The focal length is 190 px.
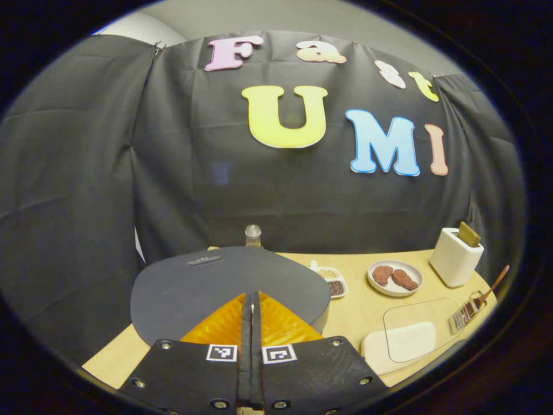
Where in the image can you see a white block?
(401, 340)

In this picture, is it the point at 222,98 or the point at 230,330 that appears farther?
the point at 222,98

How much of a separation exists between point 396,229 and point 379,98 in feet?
2.256

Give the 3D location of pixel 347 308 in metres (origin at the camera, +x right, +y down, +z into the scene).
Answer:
(0.187, 0.279, 0.368)

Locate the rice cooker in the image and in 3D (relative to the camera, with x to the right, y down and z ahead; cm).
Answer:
(229,285), at (-5.0, 10.0, 18.5)

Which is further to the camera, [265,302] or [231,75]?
[231,75]

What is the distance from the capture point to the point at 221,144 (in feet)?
2.158

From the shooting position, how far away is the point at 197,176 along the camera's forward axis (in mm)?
678

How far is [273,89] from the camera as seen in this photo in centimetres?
61.3

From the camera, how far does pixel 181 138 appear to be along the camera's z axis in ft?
2.124

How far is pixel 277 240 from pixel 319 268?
237 mm

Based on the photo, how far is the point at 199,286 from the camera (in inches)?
6.90

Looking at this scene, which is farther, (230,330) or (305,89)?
(305,89)

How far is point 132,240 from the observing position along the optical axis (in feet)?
2.166

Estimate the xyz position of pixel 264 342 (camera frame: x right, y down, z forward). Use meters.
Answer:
(-0.003, 0.085, 0.077)

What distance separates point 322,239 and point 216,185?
0.490 meters

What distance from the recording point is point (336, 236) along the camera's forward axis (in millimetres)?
723

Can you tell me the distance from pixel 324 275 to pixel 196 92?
0.966 m

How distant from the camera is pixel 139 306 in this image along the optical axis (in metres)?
0.121
